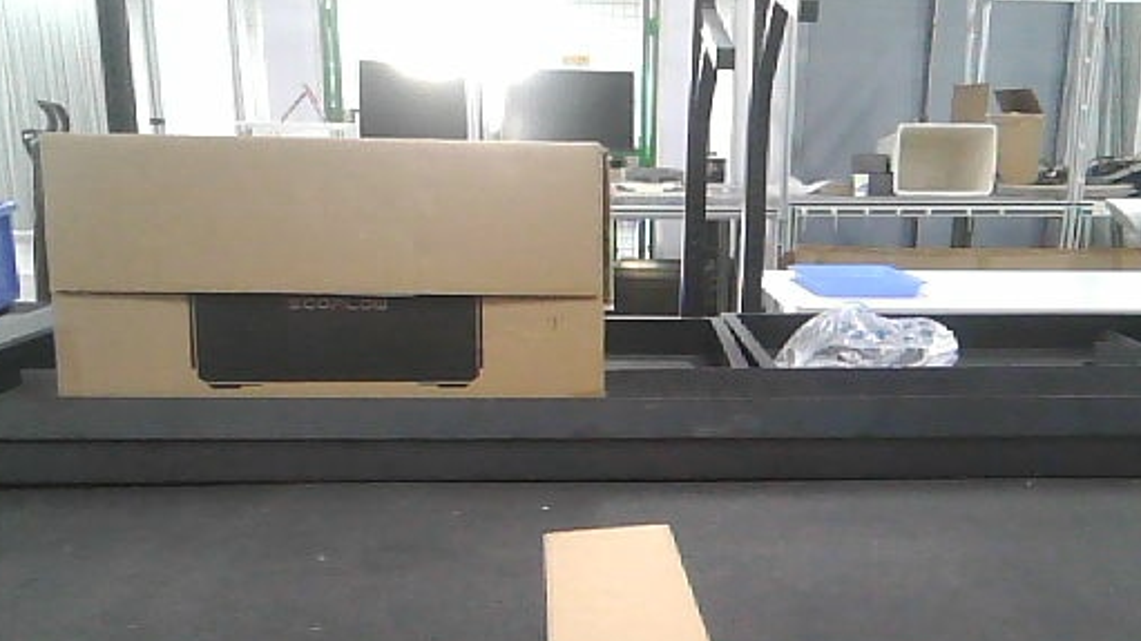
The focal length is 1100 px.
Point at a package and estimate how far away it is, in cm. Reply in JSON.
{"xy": [226, 266], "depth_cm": 95.8}
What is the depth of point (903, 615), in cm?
74.3
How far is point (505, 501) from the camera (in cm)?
94.5
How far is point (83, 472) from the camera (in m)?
0.96
